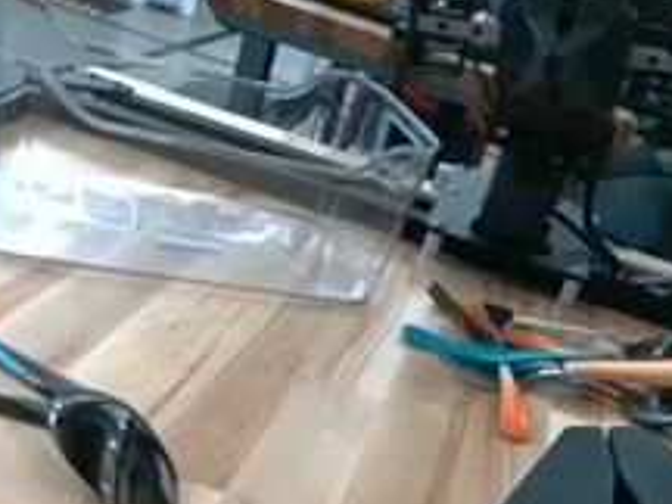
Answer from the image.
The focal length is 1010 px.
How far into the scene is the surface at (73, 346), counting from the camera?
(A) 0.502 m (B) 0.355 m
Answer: (A)
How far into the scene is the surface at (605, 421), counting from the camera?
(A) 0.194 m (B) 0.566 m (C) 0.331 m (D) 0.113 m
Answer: (B)
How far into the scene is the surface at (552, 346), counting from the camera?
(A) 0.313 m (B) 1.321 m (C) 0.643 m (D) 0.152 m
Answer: (C)
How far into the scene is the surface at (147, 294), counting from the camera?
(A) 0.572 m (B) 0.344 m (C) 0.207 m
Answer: (A)
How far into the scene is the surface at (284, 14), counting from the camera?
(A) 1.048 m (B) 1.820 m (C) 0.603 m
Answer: (B)
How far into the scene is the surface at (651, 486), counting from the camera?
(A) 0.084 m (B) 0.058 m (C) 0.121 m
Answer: (A)
